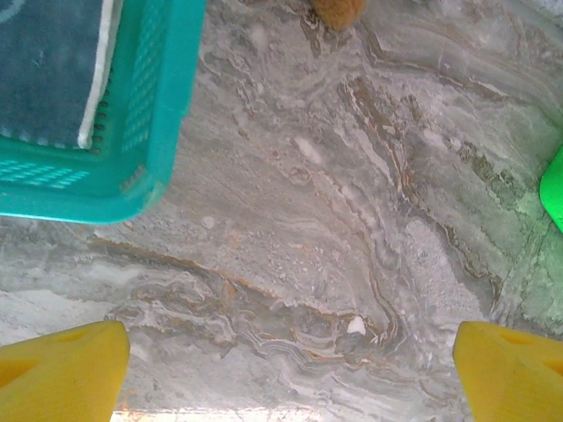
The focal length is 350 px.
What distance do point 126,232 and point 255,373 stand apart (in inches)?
6.46

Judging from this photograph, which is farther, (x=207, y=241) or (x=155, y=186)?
(x=207, y=241)

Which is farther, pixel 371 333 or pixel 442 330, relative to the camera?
pixel 442 330

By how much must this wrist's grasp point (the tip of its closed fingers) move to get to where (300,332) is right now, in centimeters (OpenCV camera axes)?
(1.2, 7.8, 22.8)

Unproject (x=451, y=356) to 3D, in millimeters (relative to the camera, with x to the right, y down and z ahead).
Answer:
(188, 165, 388)

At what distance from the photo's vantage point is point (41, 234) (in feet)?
0.809

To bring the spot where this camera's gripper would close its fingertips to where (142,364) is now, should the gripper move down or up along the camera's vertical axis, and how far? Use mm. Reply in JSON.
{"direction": "down", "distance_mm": 86}

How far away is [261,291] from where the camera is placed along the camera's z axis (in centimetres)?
30.7

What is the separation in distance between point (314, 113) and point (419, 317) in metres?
0.242

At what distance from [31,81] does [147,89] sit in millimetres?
89

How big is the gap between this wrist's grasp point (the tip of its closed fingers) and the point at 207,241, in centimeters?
20.9

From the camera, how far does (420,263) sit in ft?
1.223

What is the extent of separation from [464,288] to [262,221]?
25.7 centimetres

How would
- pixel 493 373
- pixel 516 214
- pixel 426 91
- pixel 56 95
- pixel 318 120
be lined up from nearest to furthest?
pixel 493 373, pixel 56 95, pixel 318 120, pixel 426 91, pixel 516 214

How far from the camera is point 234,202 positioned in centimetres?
29.9

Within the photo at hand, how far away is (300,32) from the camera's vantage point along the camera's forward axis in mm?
324

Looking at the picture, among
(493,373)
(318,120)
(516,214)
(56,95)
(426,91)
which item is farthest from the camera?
(516,214)

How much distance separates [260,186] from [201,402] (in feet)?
0.621

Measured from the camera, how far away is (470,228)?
0.400 m

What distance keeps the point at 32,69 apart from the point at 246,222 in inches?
7.35

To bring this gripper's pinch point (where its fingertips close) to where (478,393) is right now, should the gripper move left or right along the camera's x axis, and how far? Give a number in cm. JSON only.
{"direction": "right", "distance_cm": 4.6}

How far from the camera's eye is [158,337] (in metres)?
0.275

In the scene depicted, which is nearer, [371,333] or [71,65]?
[71,65]

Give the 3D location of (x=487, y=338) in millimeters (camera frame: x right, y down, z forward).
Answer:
(47, 29, 79)

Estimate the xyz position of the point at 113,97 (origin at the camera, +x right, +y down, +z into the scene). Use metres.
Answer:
(-0.131, -0.087, 0.260)

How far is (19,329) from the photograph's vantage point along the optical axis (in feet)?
0.792

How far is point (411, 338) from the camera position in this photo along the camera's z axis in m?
0.367
